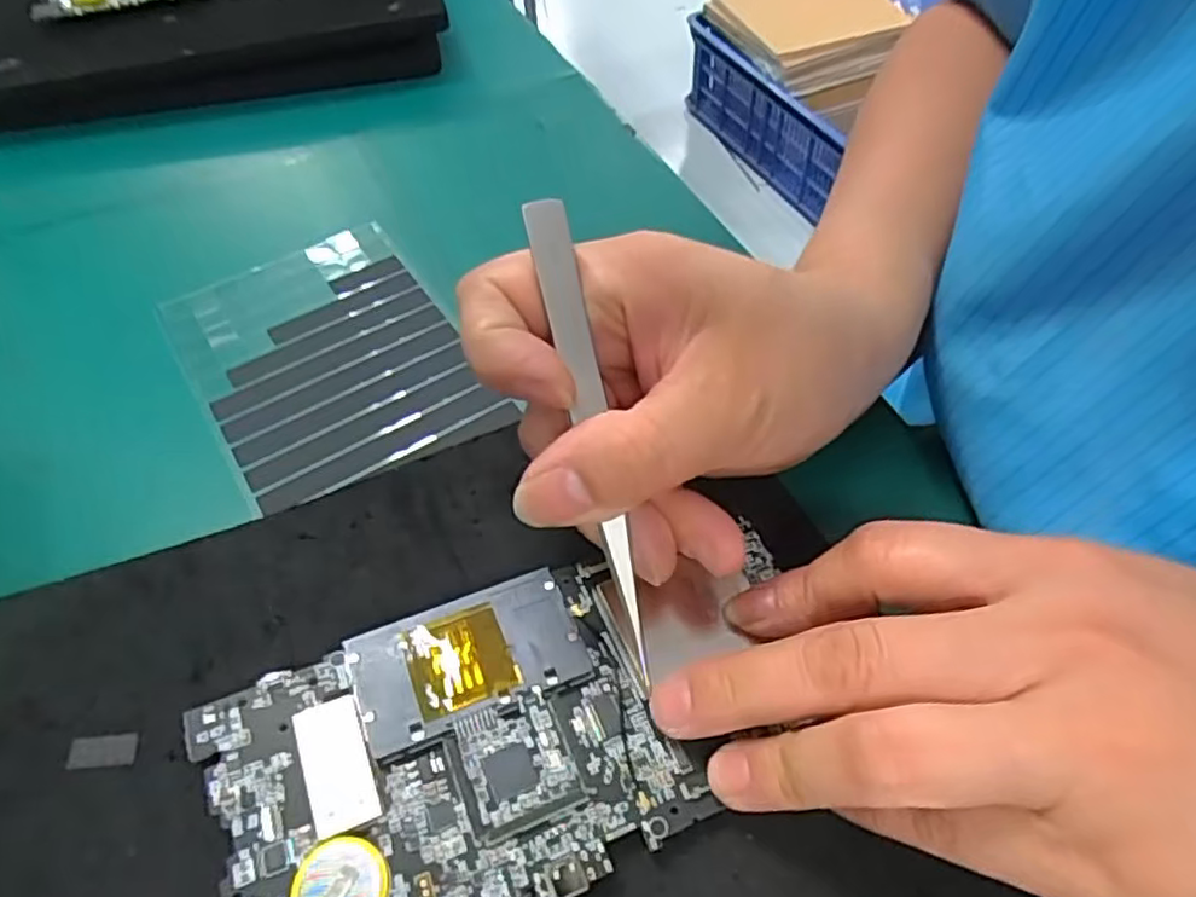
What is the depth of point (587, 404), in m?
0.198
